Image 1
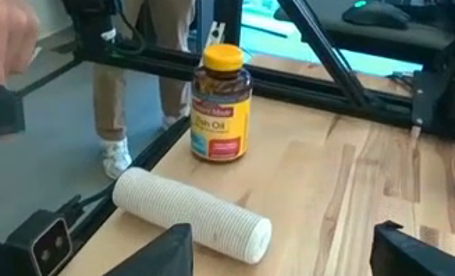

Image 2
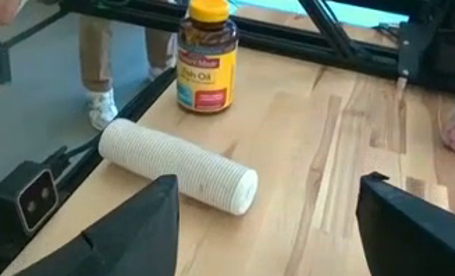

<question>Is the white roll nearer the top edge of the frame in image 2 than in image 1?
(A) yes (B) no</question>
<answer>(A)</answer>
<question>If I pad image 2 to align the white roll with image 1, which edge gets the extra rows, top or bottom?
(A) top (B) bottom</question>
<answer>(A)</answer>
